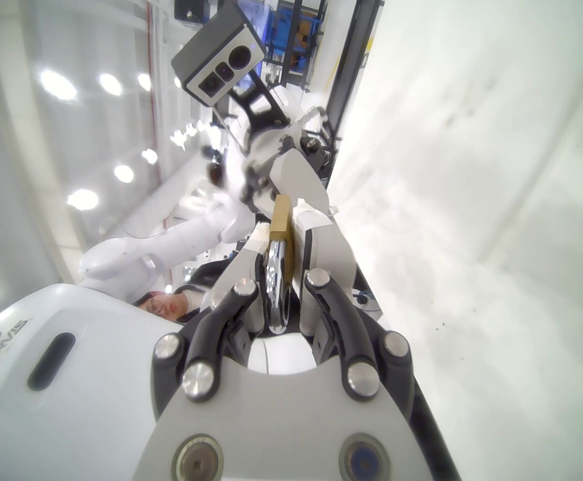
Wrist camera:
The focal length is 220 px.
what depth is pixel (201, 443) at 4.7 cm.
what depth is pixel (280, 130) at 22.0 cm.
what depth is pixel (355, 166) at 45.2 cm.
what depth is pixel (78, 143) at 331.9 cm.
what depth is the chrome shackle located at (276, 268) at 9.0 cm.
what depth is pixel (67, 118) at 307.2 cm.
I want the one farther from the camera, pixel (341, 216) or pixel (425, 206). Pixel (341, 216).
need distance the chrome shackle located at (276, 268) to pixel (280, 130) 17.5 cm.
